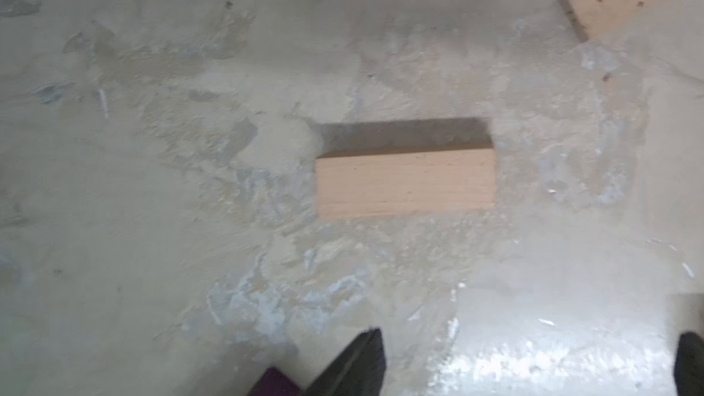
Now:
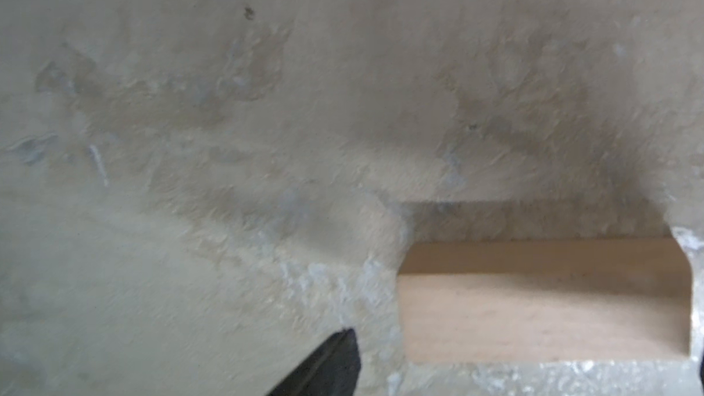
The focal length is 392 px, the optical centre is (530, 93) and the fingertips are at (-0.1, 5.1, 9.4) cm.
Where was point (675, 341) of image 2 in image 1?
[492, 194]
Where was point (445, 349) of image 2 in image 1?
[343, 209]
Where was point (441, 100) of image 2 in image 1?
[350, 59]
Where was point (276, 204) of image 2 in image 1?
[233, 128]
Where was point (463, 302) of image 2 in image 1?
[356, 174]
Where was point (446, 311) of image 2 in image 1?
[345, 181]
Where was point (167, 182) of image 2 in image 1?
[154, 115]
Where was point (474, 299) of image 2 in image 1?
[364, 172]
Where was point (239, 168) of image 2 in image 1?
[210, 104]
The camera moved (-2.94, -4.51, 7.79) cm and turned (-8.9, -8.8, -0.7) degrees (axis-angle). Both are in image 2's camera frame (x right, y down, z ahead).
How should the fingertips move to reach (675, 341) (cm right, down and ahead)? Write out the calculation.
Same point in image 1: (492, 194)
Lens distortion: small
Without the rotation = (492, 194) rotated by (8.9, 8.8, 0.7) degrees = (552, 131)
Parallax in y = 131 - 341 = -210 px
Pixels from centre = 131 - 93 = 38 px
Depth = (focal length · move down - pixels from centre · move ahead) / parallax = (392 · (-4.51) - 38 · 7.79) / (-210) = (-1767.92 - 296.02) / (-210) = -2063.94 / (-210) = 9.8 cm
Right of the camera ≈ 3.7 cm
Down from the camera ≈ 5.9 cm
From the fingertips = (right, down, depth) - fingertips = (3.7, 5.9, 9.8) - (-0.1, 5.1, 9.4) = (3.8, 0.8, 0.4) cm
If I closed now, would that point be between the fingertips? maybe
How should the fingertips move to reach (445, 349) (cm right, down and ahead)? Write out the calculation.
Same point in image 1: (343, 209)
Lens distortion: small
Without the rotation = (343, 209) rotated by (8.9, 8.8, 0.7) degrees = (416, 139)
Parallax in y = 139 - 349 = -210 px
Pixels from centre = 139 - 93 = 46 px
Depth = (focal length · move down - pixels from centre · move ahead) / parallax = (392 · (-4.51) - 46 · 7.79) / (-210) = (-1767.92 - 358.34) / (-210) = -2126.26 / (-210) = 10.1 cm
Right of the camera ≈ -2.2 cm
Down from the camera ≈ 6.2 cm
From the fingertips = (right, down, depth) - fingertips = (-2.2, 6.2, 10.1) - (-0.1, 5.1, 9.4) = (-2.1, 1.1, 0.7) cm
If I closed now, would that point be between the fingertips? maybe
